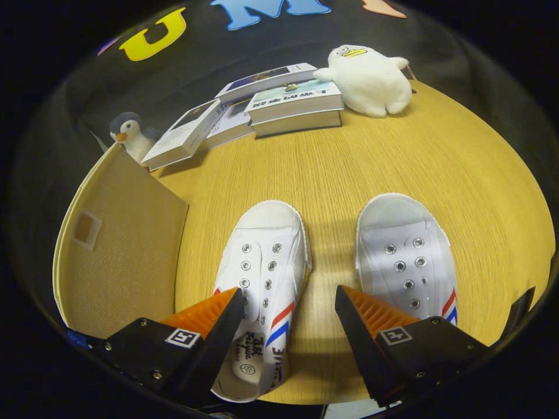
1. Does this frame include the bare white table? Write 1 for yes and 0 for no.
0
2. Looking at this photo, what's the depth of the point at (313, 263)? Round it.
19 cm
